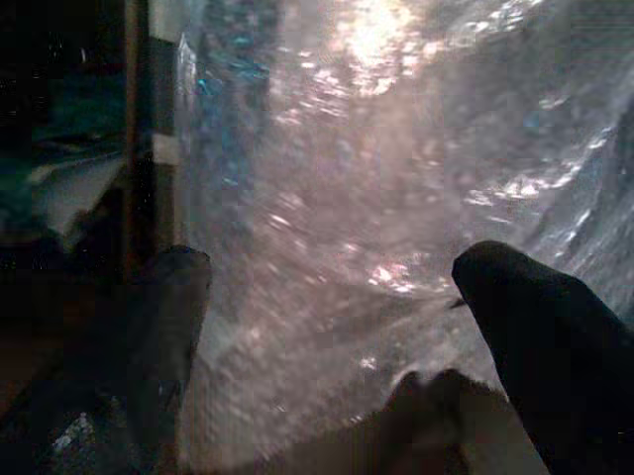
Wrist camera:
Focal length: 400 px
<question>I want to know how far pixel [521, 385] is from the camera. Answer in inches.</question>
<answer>From the lens, pixel [521, 385] is about 3.1 inches away.</answer>
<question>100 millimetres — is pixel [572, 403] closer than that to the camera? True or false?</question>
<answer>True</answer>
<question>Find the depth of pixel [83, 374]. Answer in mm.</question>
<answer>From the lens, pixel [83, 374] is about 59 millimetres away.</answer>
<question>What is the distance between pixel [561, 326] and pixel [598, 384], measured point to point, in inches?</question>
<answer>Going straight from pixel [561, 326] to pixel [598, 384] covers 0.4 inches.</answer>
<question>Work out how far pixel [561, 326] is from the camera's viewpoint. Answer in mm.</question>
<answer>The depth of pixel [561, 326] is 65 millimetres.</answer>
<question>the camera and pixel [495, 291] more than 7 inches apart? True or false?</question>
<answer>False</answer>
